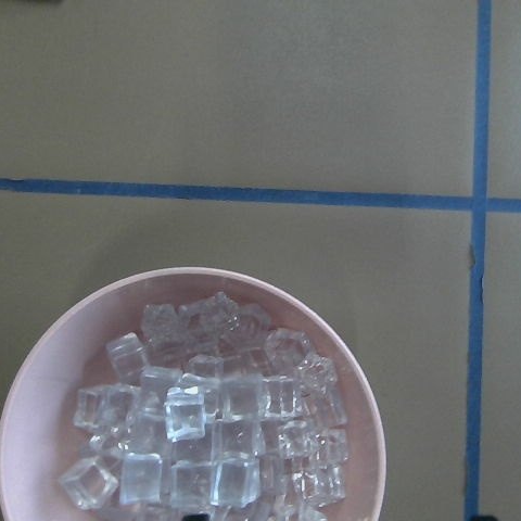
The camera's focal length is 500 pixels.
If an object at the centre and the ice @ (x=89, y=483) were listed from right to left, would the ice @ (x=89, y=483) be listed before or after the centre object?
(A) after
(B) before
(A) after
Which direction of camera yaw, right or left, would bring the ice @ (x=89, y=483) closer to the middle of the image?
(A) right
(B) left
(B) left
